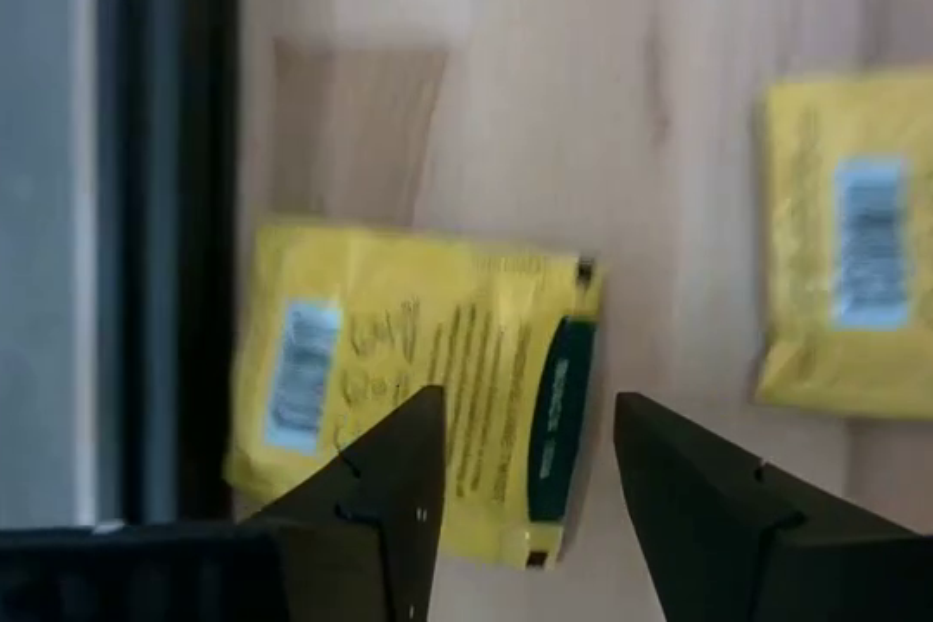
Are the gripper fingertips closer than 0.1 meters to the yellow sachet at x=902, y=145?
Yes
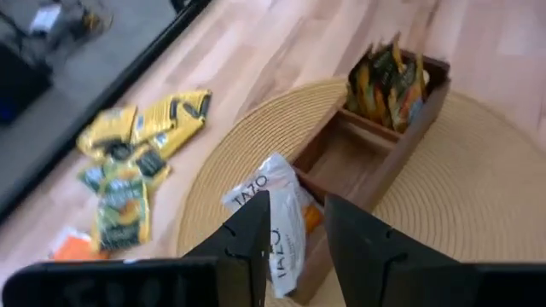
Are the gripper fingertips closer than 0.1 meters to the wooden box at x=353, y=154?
No
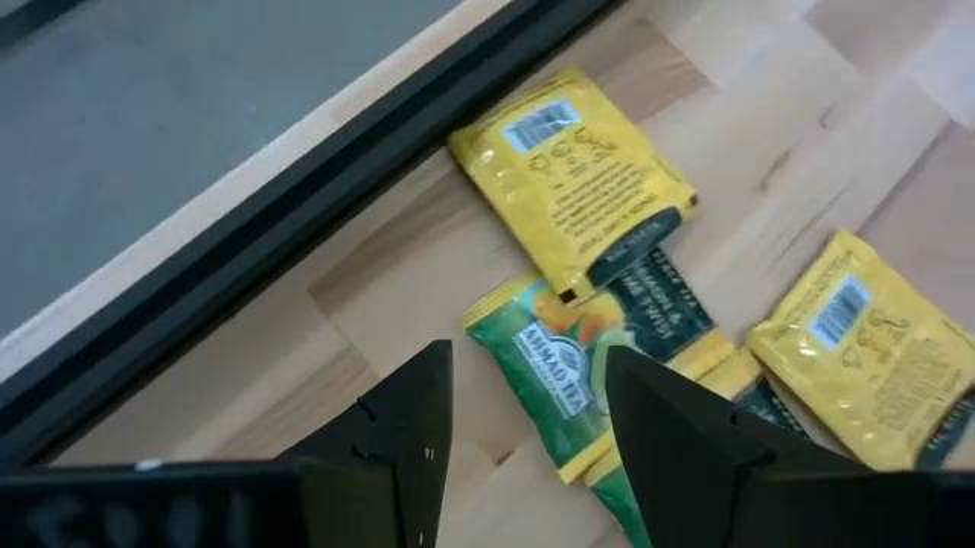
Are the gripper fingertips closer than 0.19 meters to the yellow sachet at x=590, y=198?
Yes
